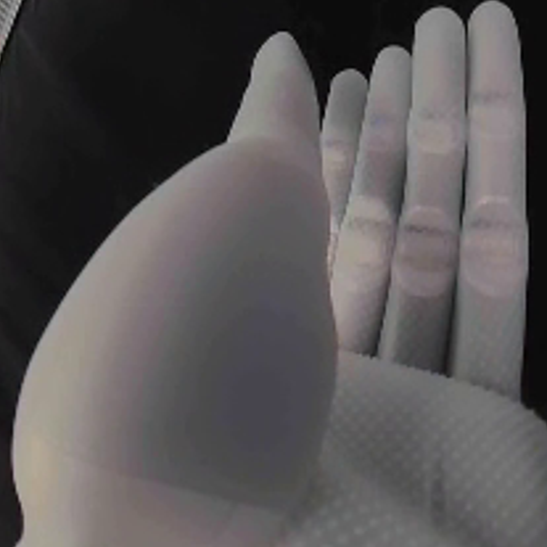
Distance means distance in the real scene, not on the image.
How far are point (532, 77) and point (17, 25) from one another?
1.57 m

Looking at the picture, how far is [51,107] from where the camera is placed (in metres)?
0.87

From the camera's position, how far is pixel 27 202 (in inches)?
34.61

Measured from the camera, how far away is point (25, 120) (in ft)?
2.97

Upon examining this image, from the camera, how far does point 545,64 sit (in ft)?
1.66

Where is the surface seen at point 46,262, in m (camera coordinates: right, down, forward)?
(-0.602, 0.003, 0.844)

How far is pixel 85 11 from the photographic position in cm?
84.1

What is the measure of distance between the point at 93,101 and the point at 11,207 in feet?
1.32

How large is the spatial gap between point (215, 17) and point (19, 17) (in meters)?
0.90

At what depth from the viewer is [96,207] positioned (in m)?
0.79

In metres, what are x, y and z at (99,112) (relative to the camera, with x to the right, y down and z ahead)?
(-0.450, -0.317, 0.803)

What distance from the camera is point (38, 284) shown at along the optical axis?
85.2cm

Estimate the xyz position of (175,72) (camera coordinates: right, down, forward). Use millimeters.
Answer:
(-223, -362, 734)

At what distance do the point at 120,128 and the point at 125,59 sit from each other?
154mm

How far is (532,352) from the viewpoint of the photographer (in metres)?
0.53

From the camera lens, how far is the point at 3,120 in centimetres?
94.5

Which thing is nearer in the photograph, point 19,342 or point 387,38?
point 387,38

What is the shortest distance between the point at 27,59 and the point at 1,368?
816 mm

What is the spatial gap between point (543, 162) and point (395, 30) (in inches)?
13.24
